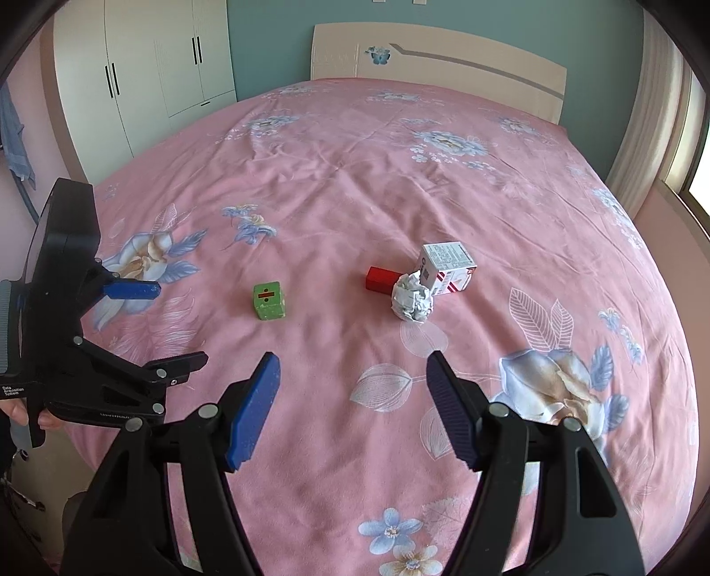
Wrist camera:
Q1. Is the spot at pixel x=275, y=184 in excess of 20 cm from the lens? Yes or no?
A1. yes

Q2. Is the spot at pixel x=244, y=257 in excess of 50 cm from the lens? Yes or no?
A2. no

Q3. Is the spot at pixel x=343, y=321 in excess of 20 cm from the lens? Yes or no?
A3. yes

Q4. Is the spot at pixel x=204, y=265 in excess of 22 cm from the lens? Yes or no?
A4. yes

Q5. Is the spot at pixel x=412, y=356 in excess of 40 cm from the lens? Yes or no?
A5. no

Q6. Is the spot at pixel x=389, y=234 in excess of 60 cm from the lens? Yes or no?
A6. no

